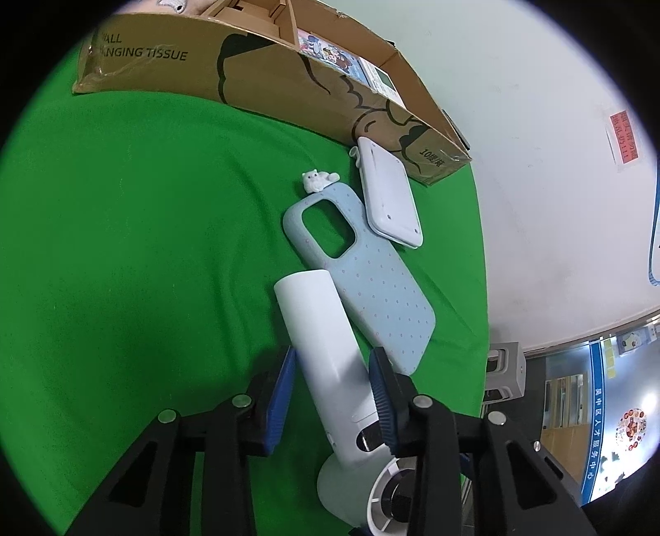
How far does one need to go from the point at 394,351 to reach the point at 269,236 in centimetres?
11.7

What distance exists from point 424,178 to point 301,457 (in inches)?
13.48

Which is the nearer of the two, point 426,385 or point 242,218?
point 242,218

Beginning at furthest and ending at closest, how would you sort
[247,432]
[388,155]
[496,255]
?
[496,255], [388,155], [247,432]

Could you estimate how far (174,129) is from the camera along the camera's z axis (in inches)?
4.83

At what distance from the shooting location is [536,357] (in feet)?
5.28

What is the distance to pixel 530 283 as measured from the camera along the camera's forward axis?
46.29 inches

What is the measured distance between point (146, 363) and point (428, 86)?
3.580 feet

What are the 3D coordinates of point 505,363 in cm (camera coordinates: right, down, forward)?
(110.6, 50.1, 126.9)

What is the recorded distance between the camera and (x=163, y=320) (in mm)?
102

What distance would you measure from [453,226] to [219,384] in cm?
37.9

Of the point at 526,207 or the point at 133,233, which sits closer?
the point at 133,233

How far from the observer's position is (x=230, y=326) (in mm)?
122

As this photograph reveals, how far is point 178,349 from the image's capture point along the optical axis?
0.337 feet

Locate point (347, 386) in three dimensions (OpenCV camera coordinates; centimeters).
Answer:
(0.8, 4.7, 11.0)

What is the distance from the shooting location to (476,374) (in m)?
0.28

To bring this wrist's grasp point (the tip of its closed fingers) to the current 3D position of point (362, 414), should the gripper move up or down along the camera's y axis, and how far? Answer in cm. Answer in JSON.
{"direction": "down", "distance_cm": 2.6}

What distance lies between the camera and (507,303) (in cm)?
138.3

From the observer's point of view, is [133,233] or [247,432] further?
[133,233]

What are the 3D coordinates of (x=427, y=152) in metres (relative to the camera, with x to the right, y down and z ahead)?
(0.113, -0.155, 0.253)

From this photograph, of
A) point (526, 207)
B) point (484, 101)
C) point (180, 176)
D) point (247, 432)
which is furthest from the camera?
point (526, 207)

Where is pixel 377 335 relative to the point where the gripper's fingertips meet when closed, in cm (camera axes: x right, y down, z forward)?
(3.2, 0.0, 3.7)

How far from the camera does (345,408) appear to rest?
105mm

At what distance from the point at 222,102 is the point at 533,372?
2.48 metres

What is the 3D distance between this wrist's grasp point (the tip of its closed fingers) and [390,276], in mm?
88

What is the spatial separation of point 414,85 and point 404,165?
237mm

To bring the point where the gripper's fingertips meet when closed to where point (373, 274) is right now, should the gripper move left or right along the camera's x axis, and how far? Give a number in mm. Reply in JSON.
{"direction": "right", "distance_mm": 31}
